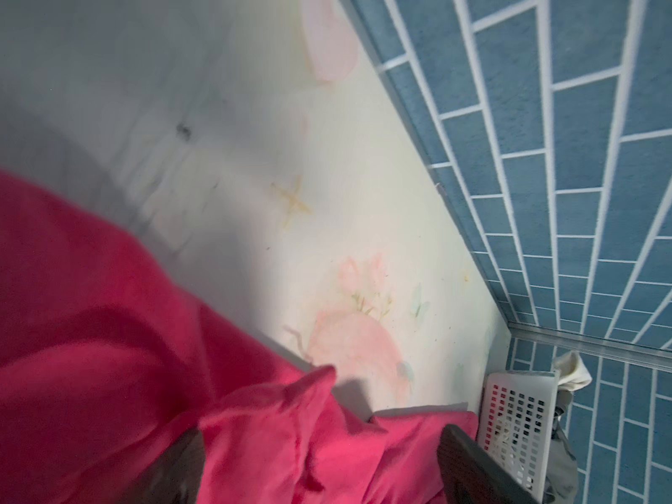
The spot at 404,98 or the white slotted basket at 506,383: which one is farther away from the camera?
Answer: The white slotted basket at 506,383
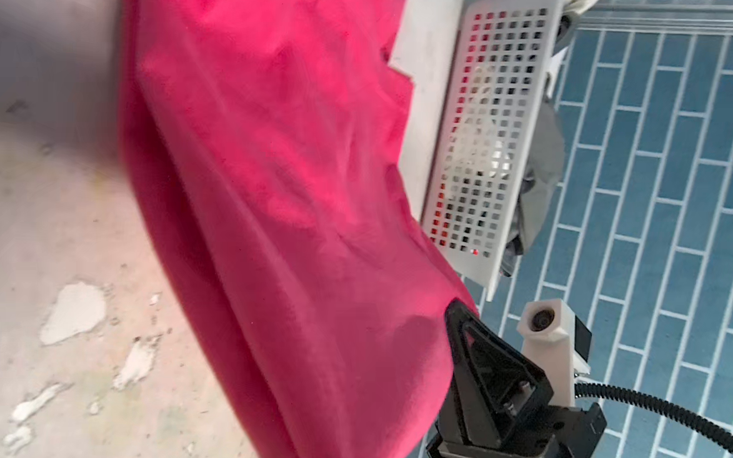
The spot at 45,34 or the pink t-shirt at 275,122: which one is farther away from the camera?
Answer: The pink t-shirt at 275,122
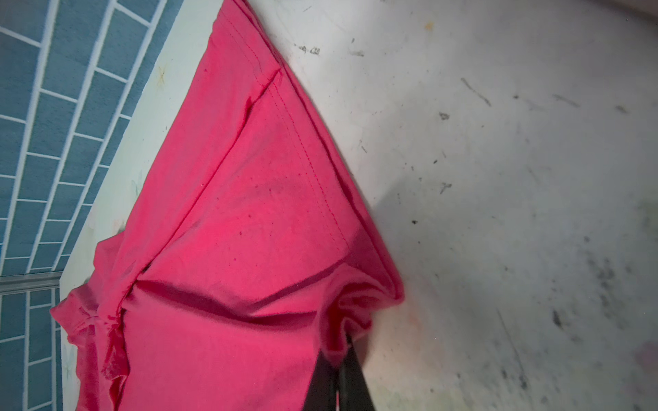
The pink hem at 284,213 or the spot at 95,273: which one is farther away from the camera?
Answer: The spot at 95,273
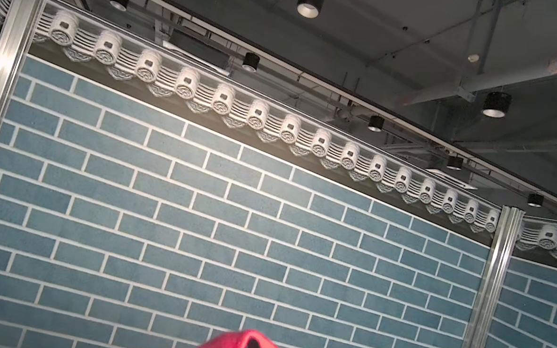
The spot at 174,169 or the spot at 332,313: which one is farther away from the camera?
Answer: The spot at 332,313
